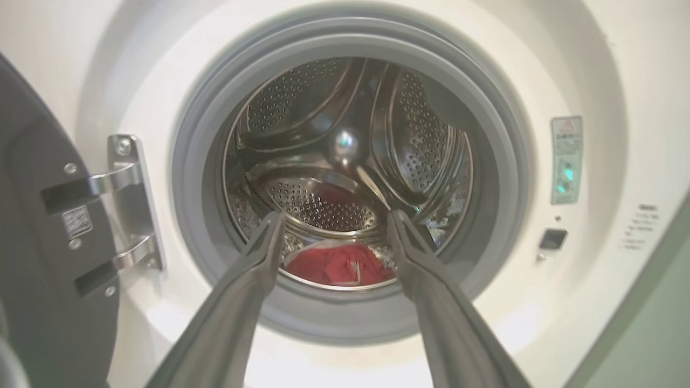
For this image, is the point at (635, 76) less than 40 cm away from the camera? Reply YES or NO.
YES.

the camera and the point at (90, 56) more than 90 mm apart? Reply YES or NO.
YES.

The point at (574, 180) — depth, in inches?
Roughly 9.1 in.

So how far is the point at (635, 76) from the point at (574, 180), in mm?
Roughly 91 mm.

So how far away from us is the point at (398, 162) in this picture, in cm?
Roughly 61.1 cm.

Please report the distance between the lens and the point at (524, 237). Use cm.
Roughly 25.8 cm.

